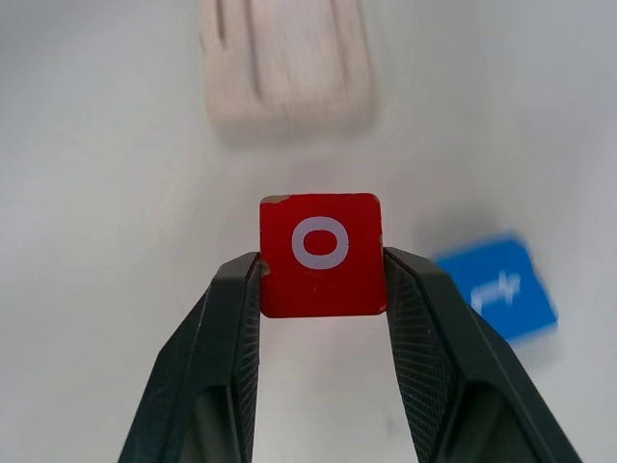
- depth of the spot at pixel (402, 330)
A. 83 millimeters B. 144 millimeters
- A
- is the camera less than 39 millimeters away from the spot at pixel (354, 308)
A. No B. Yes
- A
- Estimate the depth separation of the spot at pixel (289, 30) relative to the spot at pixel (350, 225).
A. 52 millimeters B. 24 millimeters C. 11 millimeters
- A
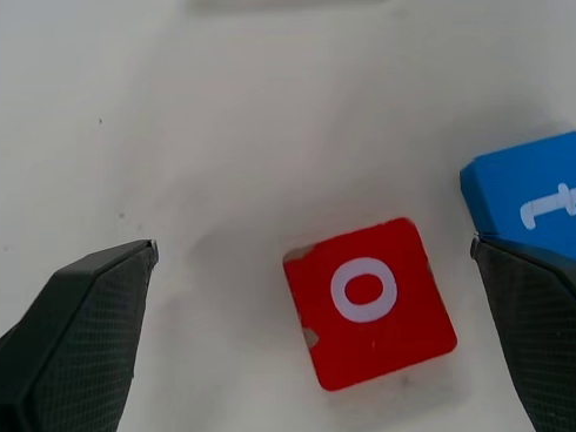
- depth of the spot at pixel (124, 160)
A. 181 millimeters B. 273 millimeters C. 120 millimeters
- C
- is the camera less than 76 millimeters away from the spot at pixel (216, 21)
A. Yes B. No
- B
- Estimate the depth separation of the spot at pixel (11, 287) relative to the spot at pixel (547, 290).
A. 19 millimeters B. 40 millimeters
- B
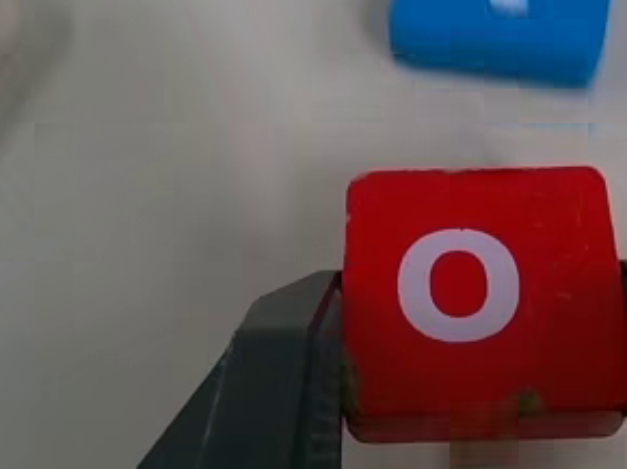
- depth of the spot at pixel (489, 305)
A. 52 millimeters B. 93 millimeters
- B
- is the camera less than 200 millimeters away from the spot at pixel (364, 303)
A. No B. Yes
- B
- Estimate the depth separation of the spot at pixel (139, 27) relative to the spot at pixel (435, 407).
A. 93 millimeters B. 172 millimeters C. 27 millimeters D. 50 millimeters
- D
